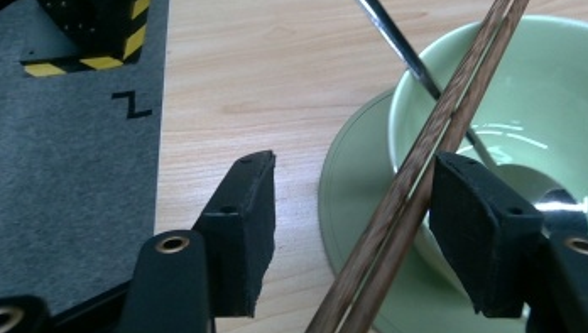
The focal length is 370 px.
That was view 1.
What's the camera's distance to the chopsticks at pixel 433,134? 109 mm.
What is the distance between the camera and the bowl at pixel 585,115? 155 mm.
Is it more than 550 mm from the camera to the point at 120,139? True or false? True.
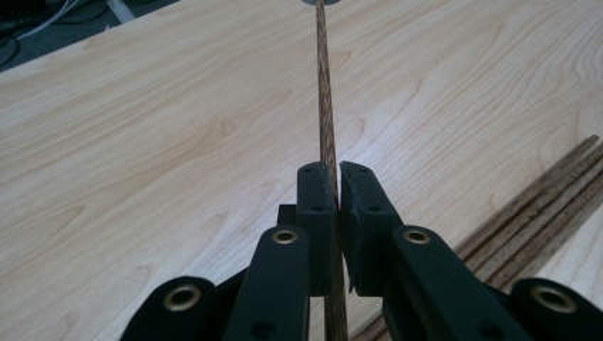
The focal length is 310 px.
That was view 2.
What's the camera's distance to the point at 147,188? 199 mm.
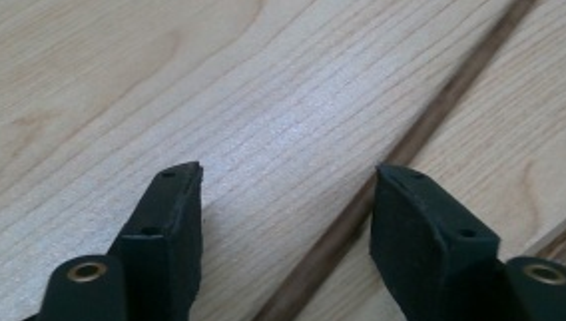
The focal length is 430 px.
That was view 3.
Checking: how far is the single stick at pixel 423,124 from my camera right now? 126 mm.
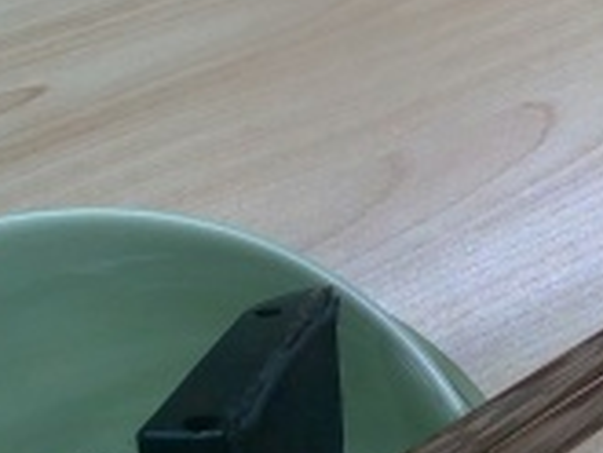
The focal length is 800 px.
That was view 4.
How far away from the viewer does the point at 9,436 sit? 145 mm.
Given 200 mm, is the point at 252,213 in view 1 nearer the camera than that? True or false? True.
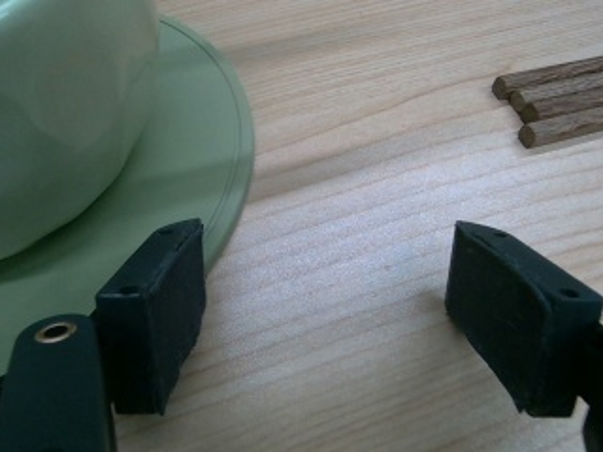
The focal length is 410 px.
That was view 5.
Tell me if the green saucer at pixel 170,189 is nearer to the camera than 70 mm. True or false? False.
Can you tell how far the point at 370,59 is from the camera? 155 mm.
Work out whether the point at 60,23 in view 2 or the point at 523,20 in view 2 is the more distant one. The point at 60,23 in view 2.
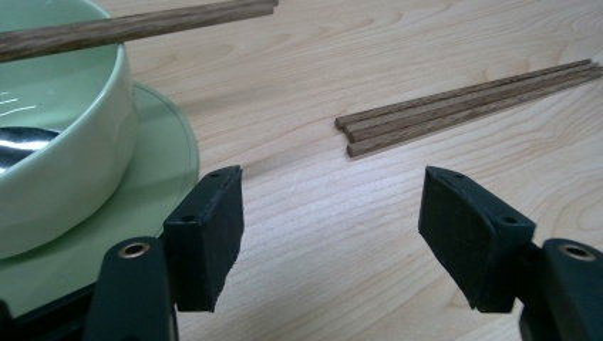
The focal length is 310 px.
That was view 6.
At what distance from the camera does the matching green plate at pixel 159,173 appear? 163 mm.
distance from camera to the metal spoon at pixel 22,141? 132 mm.
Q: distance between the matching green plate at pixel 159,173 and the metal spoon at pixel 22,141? 57 mm.
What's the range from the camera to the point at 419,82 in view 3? 132 mm.
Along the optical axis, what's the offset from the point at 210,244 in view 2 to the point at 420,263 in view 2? -116 mm.
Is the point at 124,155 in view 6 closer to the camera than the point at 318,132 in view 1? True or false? True.
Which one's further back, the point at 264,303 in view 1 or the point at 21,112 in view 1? The point at 21,112 in view 1.
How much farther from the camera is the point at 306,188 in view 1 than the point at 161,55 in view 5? 49 mm.
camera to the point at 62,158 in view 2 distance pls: 214 mm.
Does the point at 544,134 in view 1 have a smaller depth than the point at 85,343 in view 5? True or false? False.
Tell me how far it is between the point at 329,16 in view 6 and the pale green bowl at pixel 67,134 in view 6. 247 mm.
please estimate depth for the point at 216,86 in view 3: 126 mm.
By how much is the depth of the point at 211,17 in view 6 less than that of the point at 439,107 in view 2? 103 mm.
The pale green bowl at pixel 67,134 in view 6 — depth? 90 mm.
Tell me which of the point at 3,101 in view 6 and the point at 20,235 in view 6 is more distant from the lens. The point at 3,101 in view 6.
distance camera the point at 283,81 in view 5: 147 mm.
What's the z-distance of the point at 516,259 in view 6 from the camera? 66 mm.
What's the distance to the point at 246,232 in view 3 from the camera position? 109 mm.
